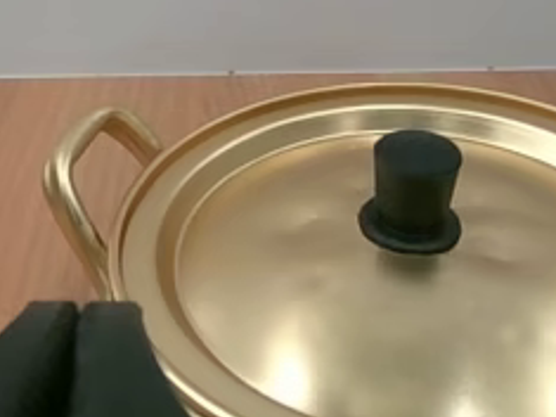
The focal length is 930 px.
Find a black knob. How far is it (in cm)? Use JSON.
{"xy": [415, 195], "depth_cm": 23.3}
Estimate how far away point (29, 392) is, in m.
0.092
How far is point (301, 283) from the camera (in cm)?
23.4
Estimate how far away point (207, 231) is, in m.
0.261
